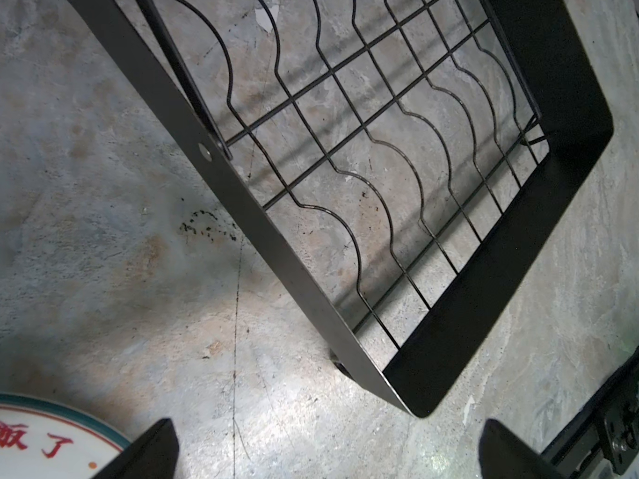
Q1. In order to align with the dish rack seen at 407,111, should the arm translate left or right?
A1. Right.

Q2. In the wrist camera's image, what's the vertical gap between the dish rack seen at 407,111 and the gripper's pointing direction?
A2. Up by 6.9 cm.

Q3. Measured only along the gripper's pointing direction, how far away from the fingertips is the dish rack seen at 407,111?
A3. Roughly 19.2 cm.

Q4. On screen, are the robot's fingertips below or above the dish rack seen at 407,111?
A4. Below.

